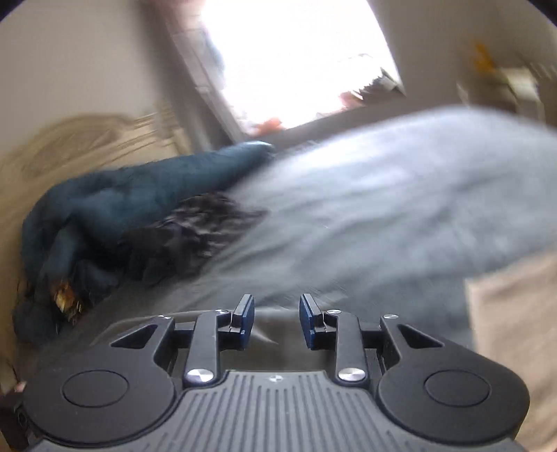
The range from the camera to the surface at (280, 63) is two hundred eleven centimetres.
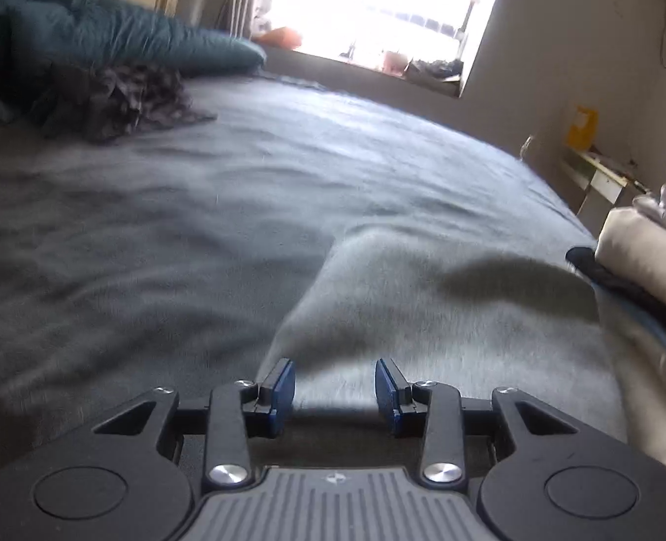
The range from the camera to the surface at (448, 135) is one hundred twenty-nine centimetres.
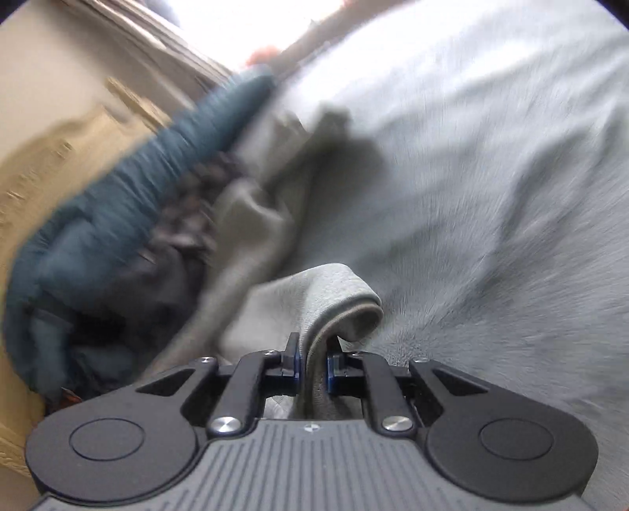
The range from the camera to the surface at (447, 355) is sixteen centimetres.
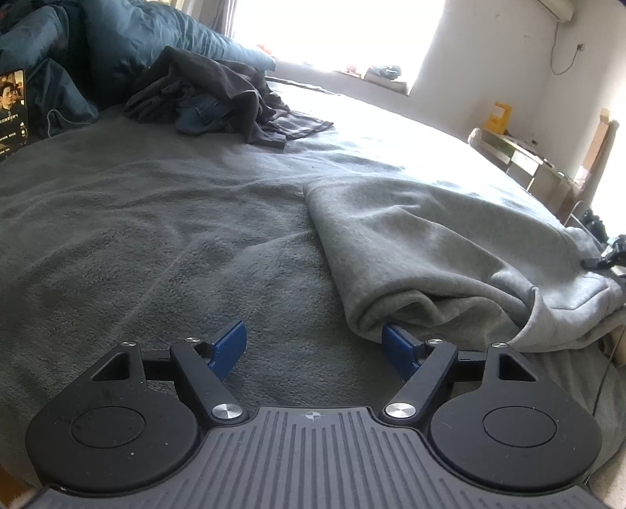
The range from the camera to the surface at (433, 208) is twenty-seven centimetres.
